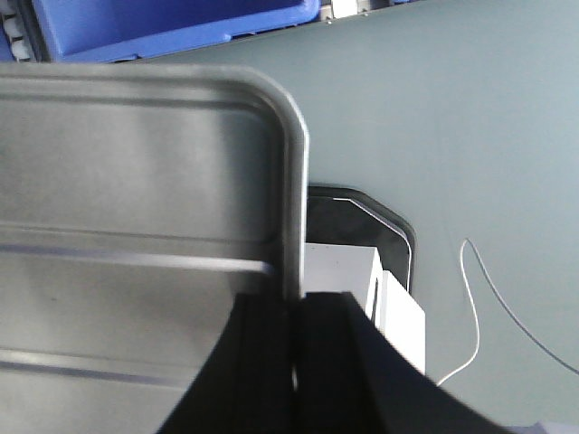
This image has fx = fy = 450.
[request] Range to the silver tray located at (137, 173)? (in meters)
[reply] The camera is 0.112 m from the silver tray located at (137, 173).
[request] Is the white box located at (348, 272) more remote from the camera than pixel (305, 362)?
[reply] yes
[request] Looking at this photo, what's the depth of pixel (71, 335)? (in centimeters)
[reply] Approximately 15.2 cm.
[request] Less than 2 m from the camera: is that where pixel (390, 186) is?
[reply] yes
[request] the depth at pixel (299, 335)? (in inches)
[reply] Roughly 3.9 in from the viewpoint.
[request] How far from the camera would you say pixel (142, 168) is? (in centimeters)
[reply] I'd say 11.1 cm.
